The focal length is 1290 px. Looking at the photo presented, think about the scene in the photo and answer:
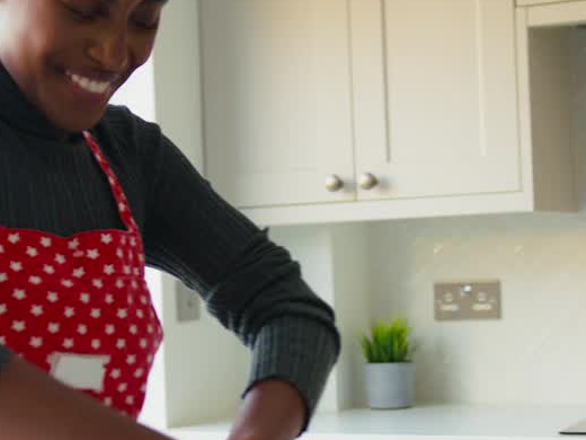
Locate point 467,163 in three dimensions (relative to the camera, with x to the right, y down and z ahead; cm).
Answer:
(36, -12, 270)

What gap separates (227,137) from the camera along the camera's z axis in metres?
2.92

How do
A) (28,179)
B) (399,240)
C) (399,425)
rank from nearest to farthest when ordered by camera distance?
(28,179) < (399,425) < (399,240)

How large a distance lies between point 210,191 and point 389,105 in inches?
60.8

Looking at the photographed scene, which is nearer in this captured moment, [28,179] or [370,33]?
[28,179]

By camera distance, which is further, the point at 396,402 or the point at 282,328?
the point at 396,402

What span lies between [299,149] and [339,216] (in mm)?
174

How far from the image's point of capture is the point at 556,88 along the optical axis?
112 inches

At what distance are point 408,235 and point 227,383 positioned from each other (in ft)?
1.84

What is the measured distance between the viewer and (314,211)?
2.83 m

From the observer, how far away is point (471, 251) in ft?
10.0

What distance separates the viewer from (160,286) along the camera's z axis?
9.15 ft

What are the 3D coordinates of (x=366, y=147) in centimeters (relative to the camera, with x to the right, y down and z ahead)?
(16, -16, 279)

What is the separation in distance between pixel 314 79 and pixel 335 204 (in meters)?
0.28

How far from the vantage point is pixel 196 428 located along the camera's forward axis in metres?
2.78

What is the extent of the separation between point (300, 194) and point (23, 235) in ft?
5.93

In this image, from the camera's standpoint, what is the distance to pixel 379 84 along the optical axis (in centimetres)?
278

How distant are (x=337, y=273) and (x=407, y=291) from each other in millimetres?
217

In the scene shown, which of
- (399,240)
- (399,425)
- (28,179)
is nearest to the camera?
(28,179)

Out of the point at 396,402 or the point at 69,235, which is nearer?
the point at 69,235

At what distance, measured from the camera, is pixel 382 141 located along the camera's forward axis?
2.78 meters

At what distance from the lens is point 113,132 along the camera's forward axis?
1.23 metres

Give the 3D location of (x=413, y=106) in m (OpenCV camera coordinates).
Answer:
(0.25, -0.24, 2.75)
